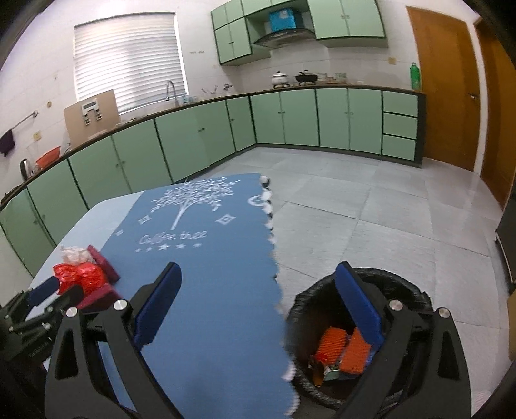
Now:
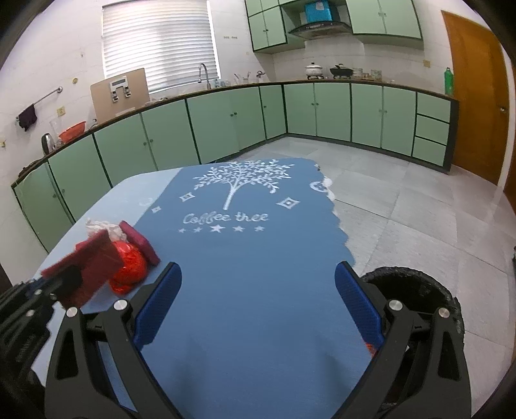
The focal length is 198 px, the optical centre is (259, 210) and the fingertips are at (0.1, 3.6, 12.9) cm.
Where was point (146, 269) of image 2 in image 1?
[109, 285]
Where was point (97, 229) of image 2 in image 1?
[69, 253]
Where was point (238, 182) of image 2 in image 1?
[188, 203]
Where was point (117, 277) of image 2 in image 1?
[86, 292]
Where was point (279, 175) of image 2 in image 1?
[224, 192]
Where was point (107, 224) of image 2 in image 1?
[77, 248]
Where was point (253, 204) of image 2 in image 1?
[196, 222]
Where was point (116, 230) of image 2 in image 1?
[83, 253]
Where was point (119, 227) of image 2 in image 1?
[86, 250]
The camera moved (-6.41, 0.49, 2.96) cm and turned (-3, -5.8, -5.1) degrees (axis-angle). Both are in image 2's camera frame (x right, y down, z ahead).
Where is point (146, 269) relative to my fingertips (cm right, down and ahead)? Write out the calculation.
Same point in image 1: (109, 285)
Lens distortion: too large to triangulate
Depth ≈ 20.0 cm
Right of the camera ≈ -13.4 cm
Down from the camera ≈ 7.0 cm
From the fingertips = (right, down, depth) - fingertips = (-13.4, 7.0, 20.0) - (0.1, 3.6, 12.9) = (-13.5, 3.4, 7.1) cm
If I closed now, would that point be between the fingertips? no
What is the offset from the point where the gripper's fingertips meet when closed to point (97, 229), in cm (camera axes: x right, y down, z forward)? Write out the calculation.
Same point in image 1: (69, 253)
Lens distortion: too large to triangulate
Depth ≈ 18.1 cm
Right of the camera ≈ -19.8 cm
Down from the camera ≈ 2.3 cm
From the fingertips = (right, down, depth) - fingertips = (-19.8, 2.3, 18.1) - (0.1, 3.6, 12.9) = (-19.9, -1.3, 5.2) cm
If I closed now, would that point be between the fingertips? no
